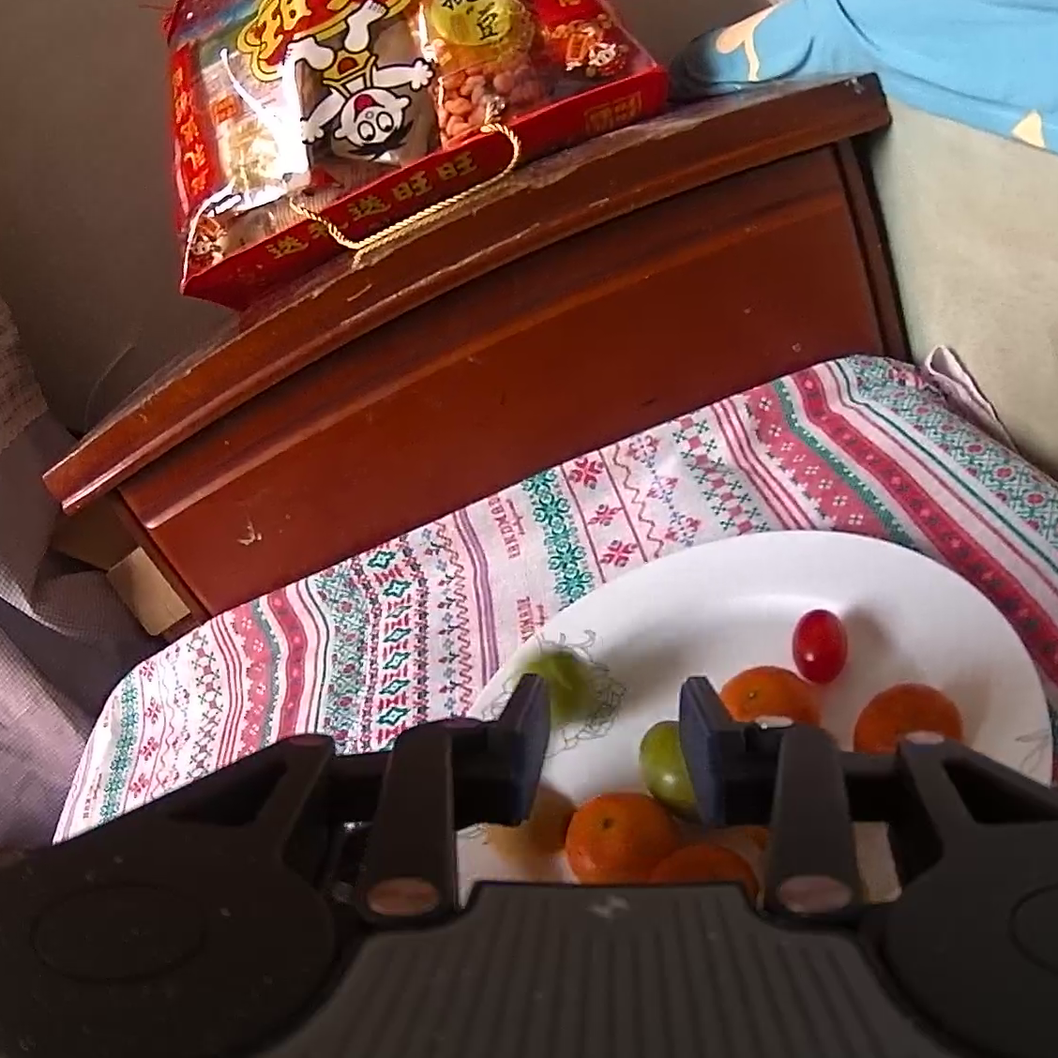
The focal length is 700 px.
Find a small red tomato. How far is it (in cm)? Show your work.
Position in the image: (817, 635)
Opposite edges: (820, 609), (820, 684)
Span in the image = 684 - 609 = 75 px
Real span ≈ 2.5 cm
Depth = focal length * real span / span in the image = 700 * 2.5 / 75 = 23.3 cm
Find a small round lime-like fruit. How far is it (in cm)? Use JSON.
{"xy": [661, 758], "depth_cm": 19.9}
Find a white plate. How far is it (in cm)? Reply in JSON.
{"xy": [718, 610], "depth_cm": 27.1}
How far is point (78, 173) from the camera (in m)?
0.529
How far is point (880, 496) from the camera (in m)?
0.287
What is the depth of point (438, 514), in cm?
36.6
